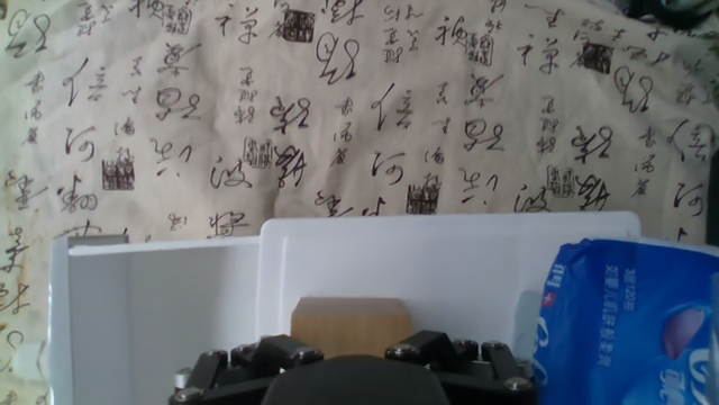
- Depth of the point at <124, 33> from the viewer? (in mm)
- It's about 502 millimetres away.
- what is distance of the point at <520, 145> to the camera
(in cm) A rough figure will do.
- It's 51 centimetres away.
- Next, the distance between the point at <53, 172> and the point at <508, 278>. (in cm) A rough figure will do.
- approx 44 centimetres
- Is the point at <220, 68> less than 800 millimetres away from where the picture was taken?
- Yes.
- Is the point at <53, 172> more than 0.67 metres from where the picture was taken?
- No.
